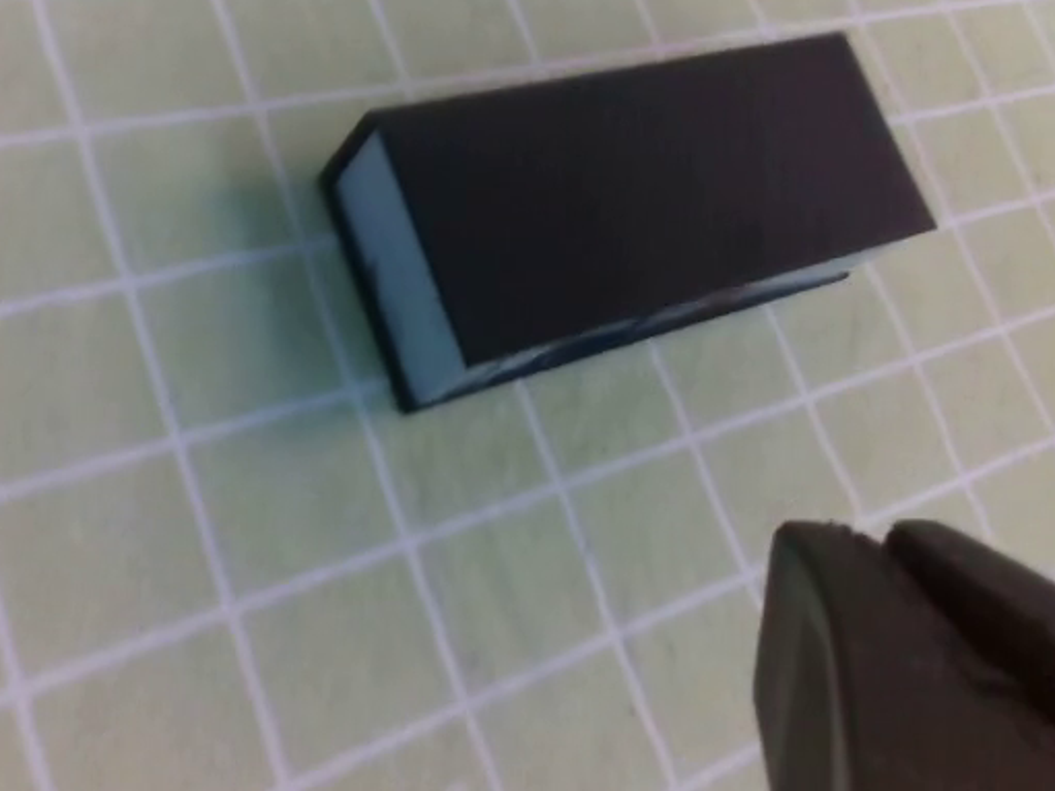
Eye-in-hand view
I'd like to know the width of the case at (628, 213). [cm] No need to be exact.
=> My estimate is 7 centimetres.
